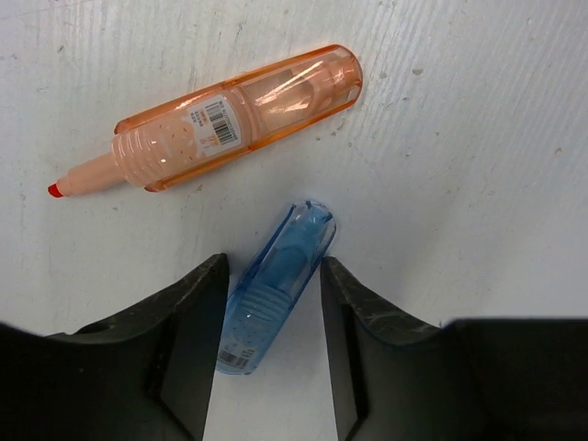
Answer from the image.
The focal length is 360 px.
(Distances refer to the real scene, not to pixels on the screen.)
The estimated distance from the spot at pixel (278, 73) to the spot at pixel (139, 391) is 9.6 cm.
The distance between the lens and the spot at pixel (361, 243) is 14.9 cm.
The range from the camera to the spot at pixel (357, 23) is 11.9 cm.
